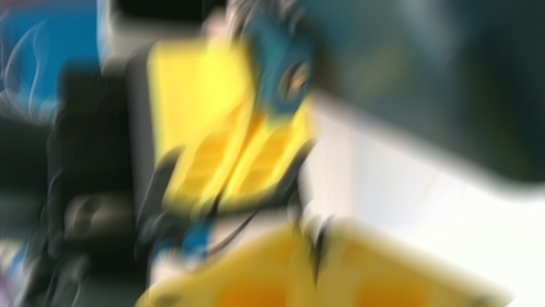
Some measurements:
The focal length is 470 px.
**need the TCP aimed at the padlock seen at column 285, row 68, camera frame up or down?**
up

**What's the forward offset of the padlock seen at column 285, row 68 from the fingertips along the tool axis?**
4.2 cm

